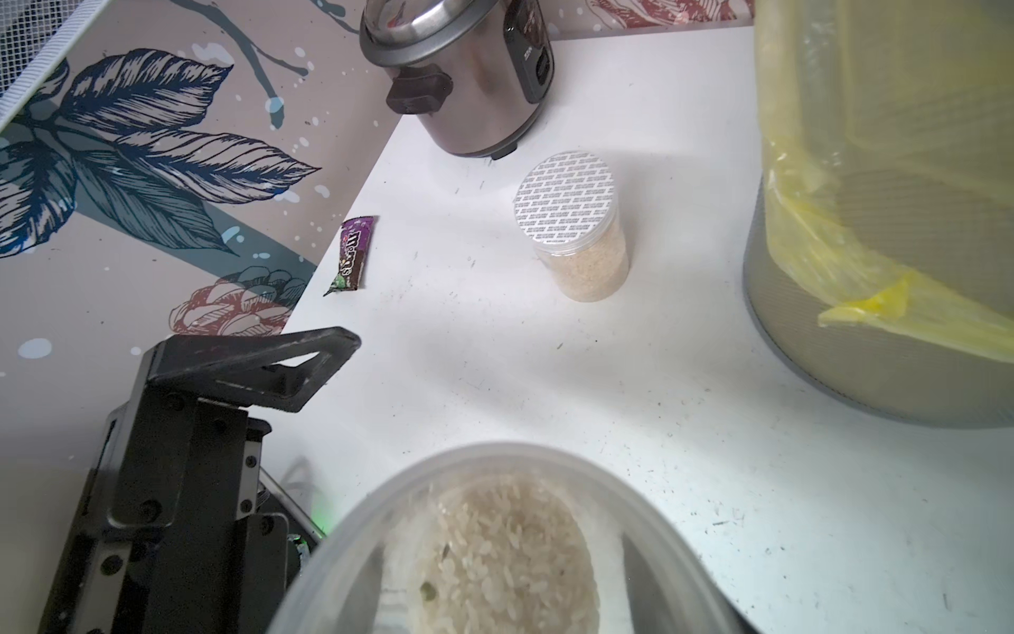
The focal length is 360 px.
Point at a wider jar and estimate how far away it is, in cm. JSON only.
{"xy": [565, 201], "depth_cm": 28.5}
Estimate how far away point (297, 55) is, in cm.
54.6
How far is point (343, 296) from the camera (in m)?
0.53
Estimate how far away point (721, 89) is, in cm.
40.6
